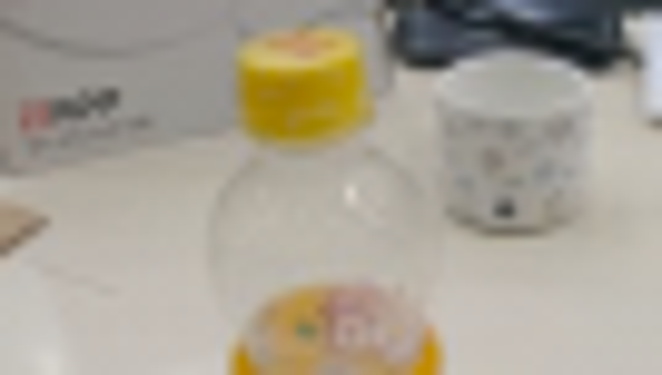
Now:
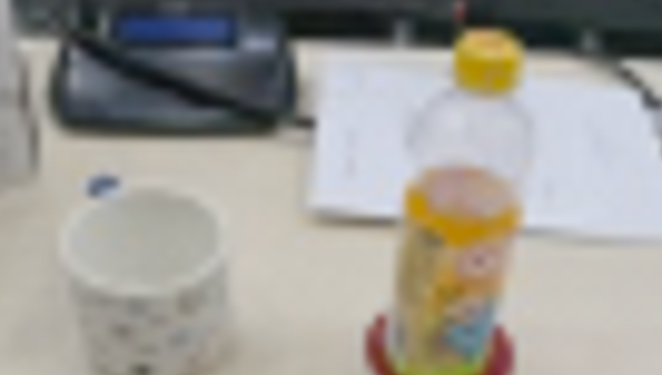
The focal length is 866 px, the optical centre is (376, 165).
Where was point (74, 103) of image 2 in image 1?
[417, 46]
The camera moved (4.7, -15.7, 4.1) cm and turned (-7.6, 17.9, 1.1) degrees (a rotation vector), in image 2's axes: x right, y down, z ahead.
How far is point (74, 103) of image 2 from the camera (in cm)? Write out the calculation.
Same point in image 1: (417, 46)
Lens distortion: too large to triangulate
Depth by eye: about 68.5 cm
